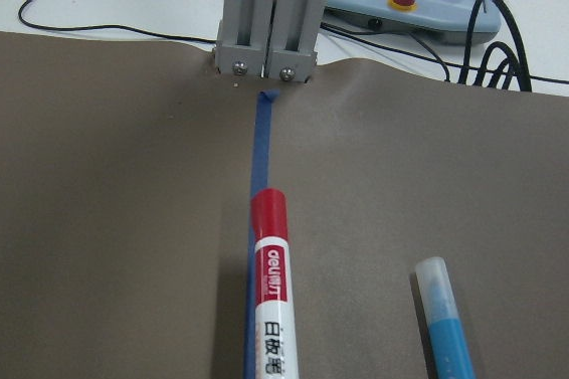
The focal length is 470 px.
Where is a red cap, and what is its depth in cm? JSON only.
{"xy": [268, 210], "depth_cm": 21.1}
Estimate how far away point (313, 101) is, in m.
0.33
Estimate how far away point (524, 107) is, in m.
0.35
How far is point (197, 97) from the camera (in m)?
0.32
